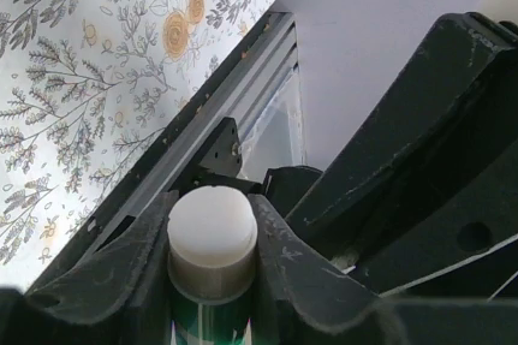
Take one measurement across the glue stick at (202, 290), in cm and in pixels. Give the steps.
True size ~ 1.5 cm
Endpoints: (172, 290), (249, 290)
Size in the image = 249 - 172 = 77 px
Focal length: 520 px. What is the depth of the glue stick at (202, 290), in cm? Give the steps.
Distance from the camera = focal length * true size / size in the image = 520 * 1.5 / 77 = 10.1 cm
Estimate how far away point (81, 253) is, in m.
0.37
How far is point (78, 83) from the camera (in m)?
0.34
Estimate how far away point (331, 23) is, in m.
0.67
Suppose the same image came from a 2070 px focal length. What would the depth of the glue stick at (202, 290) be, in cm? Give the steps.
Distance from the camera = focal length * true size / size in the image = 2070 * 1.5 / 77 = 40.3 cm
